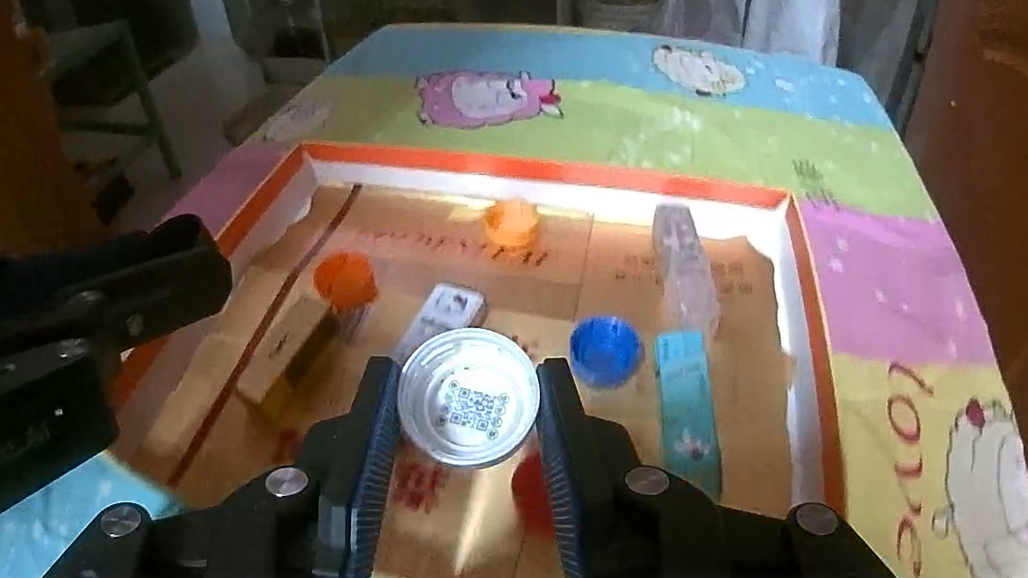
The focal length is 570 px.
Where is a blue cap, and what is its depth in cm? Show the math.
Position in the image: (606, 350)
Edge pixels: (568, 352), (644, 352)
Size in pixels = 644 − 568 = 76 px
Actual size ≈ 3.2 cm
Distance from the camera = focal length × actual size ÷ size in pixels = 570 × 3.2 ÷ 76 = 24.0 cm
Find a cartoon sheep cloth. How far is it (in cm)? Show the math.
Position in the image: (482, 96)
Edge pixels: (420, 100), (560, 100)
Size in pixels = 560 − 420 = 140 px
Actual size ≈ 11.4 cm
Distance from the camera = focal length × actual size ÷ size in pixels = 570 × 11.4 ÷ 140 = 46.4 cm
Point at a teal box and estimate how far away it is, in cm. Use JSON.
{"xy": [684, 397], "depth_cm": 20.8}
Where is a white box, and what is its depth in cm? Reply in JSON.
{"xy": [445, 310], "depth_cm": 25.2}
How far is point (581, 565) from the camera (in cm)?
6.8
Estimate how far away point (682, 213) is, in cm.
28.4
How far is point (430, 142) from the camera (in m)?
0.401
